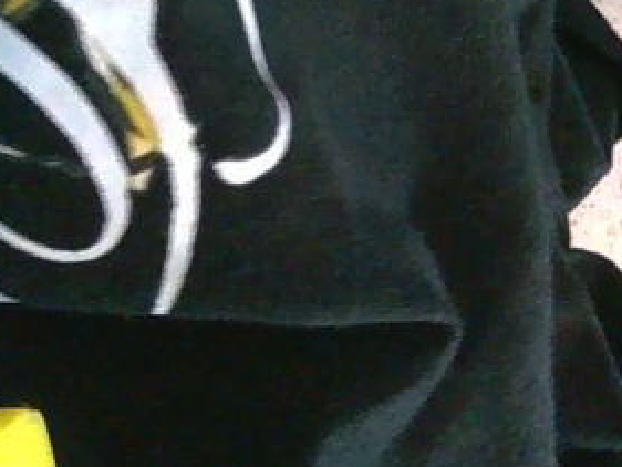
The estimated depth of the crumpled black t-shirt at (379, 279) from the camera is 117 millimetres.
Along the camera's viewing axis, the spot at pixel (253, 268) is 104 millimetres out.
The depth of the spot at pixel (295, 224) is 106 millimetres.
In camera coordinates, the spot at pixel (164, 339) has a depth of 137 millimetres.
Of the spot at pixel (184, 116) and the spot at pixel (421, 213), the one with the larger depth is the spot at pixel (421, 213).
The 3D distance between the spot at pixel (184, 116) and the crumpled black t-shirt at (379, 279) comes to 35 millimetres.
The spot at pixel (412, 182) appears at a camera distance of 127 millimetres.
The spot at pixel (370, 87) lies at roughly 122 millimetres from the camera.
